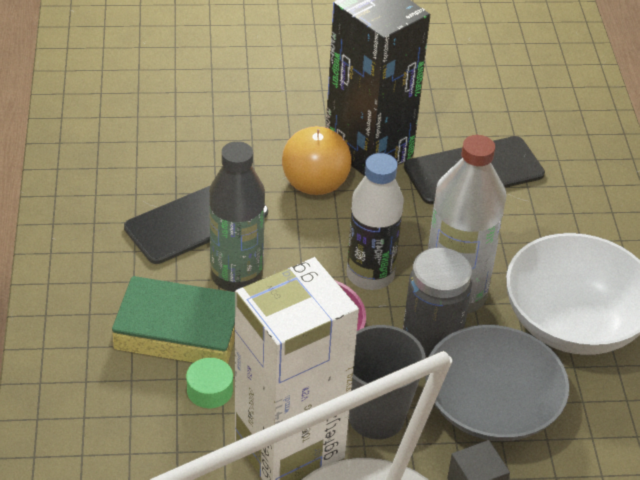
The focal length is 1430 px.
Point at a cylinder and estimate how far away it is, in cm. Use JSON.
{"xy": [209, 383], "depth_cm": 133.6}
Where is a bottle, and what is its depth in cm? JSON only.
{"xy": [471, 213], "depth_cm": 134.5}
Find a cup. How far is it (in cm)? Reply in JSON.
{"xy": [379, 362], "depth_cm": 133.5}
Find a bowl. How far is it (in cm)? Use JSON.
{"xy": [500, 383], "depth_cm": 137.7}
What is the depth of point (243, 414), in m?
1.270
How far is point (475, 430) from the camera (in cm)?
129.3
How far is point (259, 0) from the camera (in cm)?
180.6
